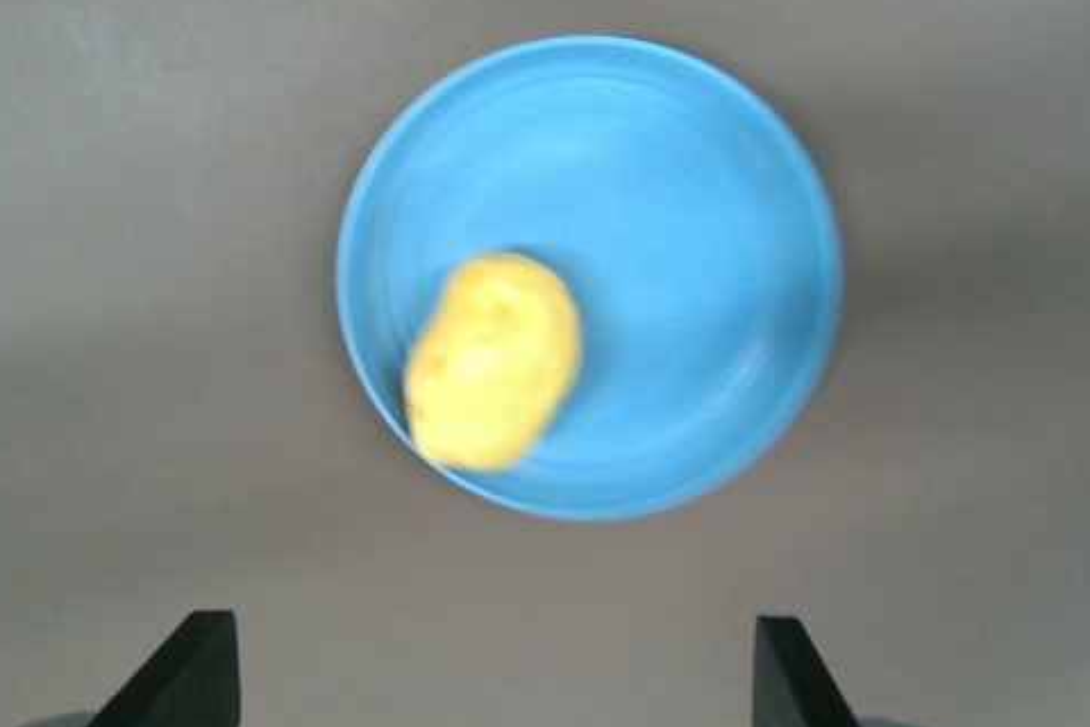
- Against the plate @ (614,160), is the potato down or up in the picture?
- down
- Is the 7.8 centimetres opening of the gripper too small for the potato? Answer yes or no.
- no
